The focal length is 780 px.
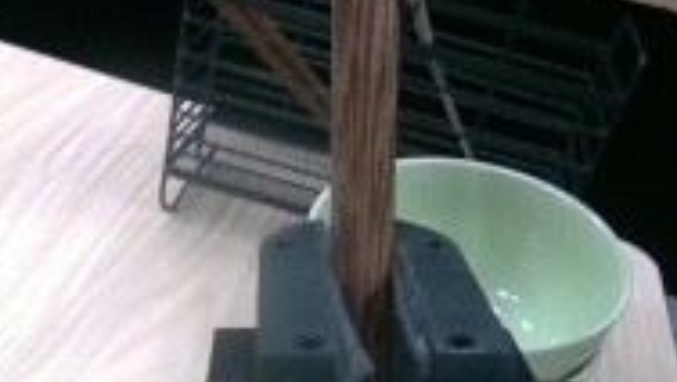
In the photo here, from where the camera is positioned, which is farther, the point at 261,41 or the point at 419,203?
the point at 261,41

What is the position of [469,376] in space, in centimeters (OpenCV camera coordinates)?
(1.3, 1.8, 7.8)

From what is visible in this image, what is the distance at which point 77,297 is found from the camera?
13.62 inches

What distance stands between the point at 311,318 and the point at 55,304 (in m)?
0.287

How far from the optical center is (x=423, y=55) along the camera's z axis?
359mm

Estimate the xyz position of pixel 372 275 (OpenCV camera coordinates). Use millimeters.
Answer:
(4, 10, 96)

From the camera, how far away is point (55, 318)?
332 mm

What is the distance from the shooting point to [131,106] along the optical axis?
523mm

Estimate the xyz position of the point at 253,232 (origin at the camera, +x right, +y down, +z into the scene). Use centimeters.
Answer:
(-4.7, 2.3, 42.8)

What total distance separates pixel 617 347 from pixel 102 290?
0.884 ft

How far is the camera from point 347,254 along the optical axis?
9.6 centimetres

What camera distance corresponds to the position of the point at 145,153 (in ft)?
1.555

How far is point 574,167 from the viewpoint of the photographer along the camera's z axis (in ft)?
1.280

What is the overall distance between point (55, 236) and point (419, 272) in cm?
32.5

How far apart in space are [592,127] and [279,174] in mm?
190

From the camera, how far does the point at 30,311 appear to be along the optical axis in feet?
1.084

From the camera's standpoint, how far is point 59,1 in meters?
1.193

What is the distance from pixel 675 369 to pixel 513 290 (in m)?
0.134

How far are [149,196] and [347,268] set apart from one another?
35.3 centimetres
